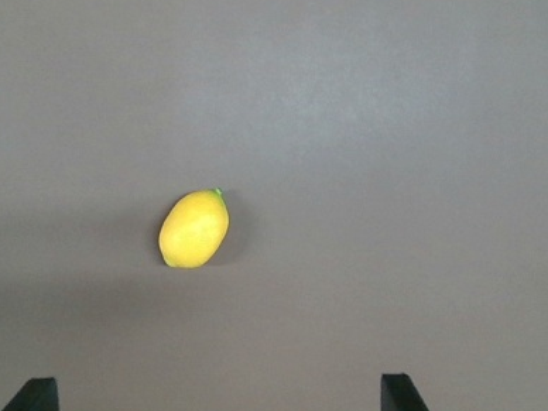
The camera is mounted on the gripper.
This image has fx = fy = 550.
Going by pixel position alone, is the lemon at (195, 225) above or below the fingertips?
above

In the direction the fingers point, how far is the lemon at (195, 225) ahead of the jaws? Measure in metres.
0.382 m

